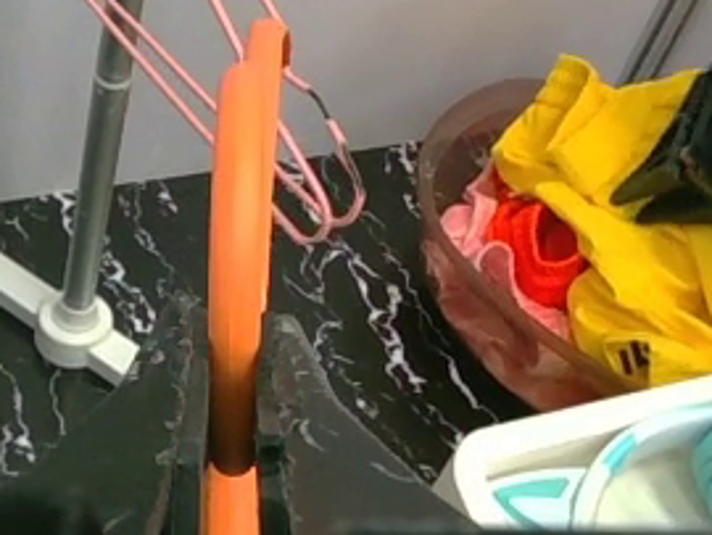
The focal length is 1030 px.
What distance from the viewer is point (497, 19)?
101.0 centimetres

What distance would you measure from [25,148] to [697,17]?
708 mm

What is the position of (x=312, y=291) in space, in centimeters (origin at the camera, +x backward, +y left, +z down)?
(-89.7, 3.9, 2.0)

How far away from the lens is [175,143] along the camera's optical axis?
926 millimetres

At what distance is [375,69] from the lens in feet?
3.22

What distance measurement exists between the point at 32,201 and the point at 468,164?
399 mm

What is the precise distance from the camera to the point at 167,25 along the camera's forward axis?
0.82m

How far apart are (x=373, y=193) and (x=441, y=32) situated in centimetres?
16.8

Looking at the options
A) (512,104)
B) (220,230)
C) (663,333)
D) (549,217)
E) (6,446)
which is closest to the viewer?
(220,230)

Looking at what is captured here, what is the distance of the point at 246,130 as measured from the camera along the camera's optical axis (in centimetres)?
12.7

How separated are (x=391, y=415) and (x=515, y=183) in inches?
9.01

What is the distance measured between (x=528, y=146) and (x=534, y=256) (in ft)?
0.47

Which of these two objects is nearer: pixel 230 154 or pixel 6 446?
pixel 230 154

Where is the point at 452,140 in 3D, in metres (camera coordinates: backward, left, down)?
(-0.933, -0.085, -0.115)

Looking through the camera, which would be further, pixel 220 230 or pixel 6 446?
pixel 6 446

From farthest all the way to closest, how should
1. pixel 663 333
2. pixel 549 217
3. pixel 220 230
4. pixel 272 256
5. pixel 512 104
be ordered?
pixel 512 104, pixel 272 256, pixel 549 217, pixel 663 333, pixel 220 230

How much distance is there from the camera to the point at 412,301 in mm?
922

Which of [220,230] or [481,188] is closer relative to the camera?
[220,230]

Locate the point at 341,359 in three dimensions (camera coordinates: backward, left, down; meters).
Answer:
(-0.853, 0.013, 0.074)

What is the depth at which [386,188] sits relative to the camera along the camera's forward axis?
102.4 cm

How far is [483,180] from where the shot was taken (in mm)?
952

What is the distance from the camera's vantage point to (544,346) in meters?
0.79

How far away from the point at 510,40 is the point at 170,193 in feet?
1.25
